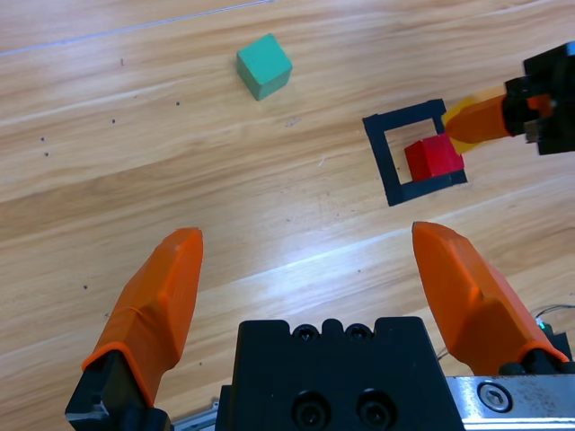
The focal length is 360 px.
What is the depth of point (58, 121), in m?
0.349
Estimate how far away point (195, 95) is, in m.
0.370
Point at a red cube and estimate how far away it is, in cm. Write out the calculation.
Position in the image: (432, 157)
Opposite edges: (429, 137), (439, 175)
Apparent span = sqrt((439 - 429)^2 + (175 - 137)^2) = 39 px
Real span ≈ 4.0 cm
Distance = focal length * real span / apparent span = 360 * 4.0 / 39 = 36.9 cm
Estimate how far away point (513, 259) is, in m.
0.410
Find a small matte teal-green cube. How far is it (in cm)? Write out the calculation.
Position in the image: (264, 66)
Opposite edges: (249, 45), (279, 89)
Apparent span = sqrt((279 - 249)^2 + (89 - 45)^2) = 53 px
Real span ≈ 5.2 cm
Distance = focal length * real span / apparent span = 360 * 5.2 / 53 = 35.3 cm
